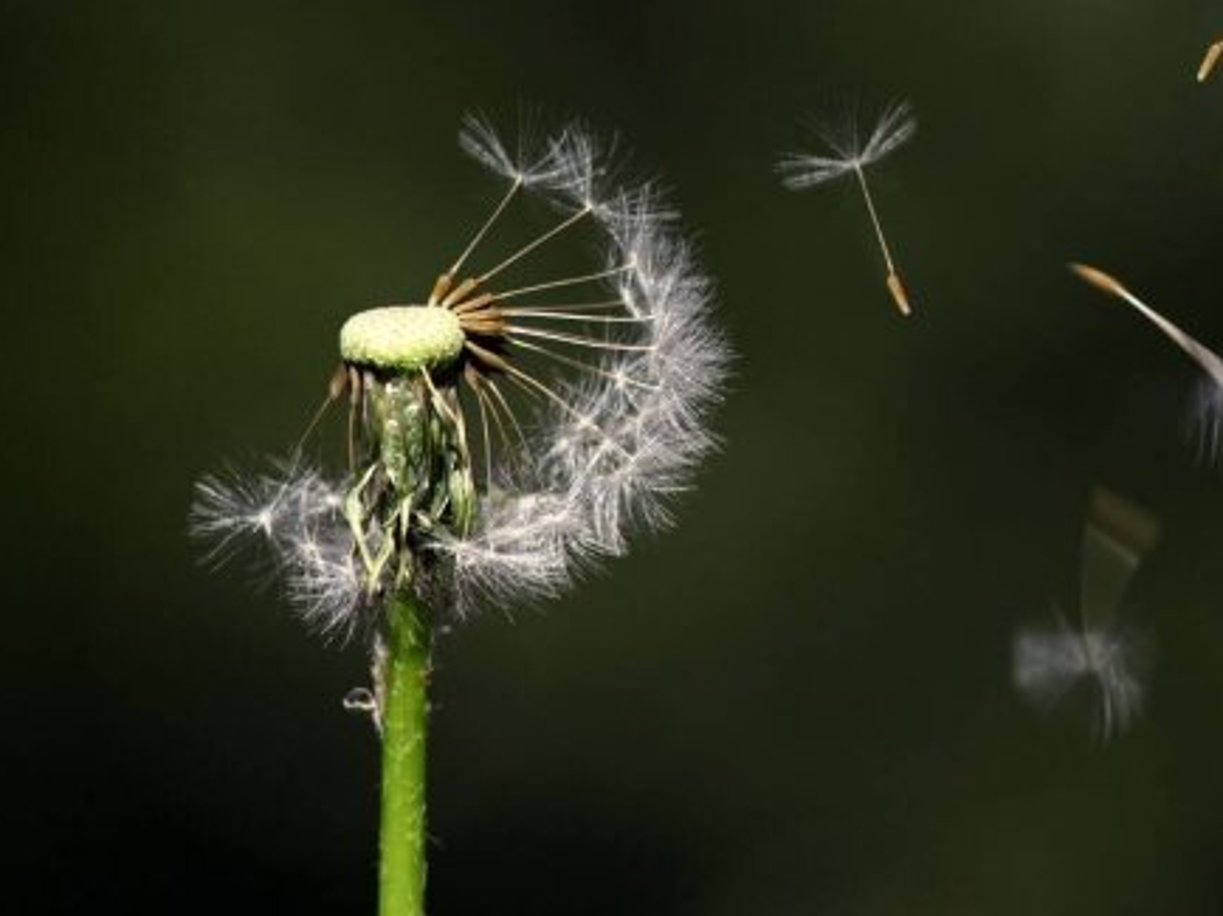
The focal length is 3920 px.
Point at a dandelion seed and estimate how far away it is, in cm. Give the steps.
Pixel: (1097, 624)
Edge pixels: (1094, 734), (1125, 500)
Size in pixels = √((1125 - 1094)² + (734 - 500)²) = 236 px
Real size ≈ 1.7 cm
Depth = focal length × real size / size in pixels = 3920 × 1.7 / 236 = 28.2 cm
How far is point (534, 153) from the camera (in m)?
0.283
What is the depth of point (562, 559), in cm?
22.1
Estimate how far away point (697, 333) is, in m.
0.247
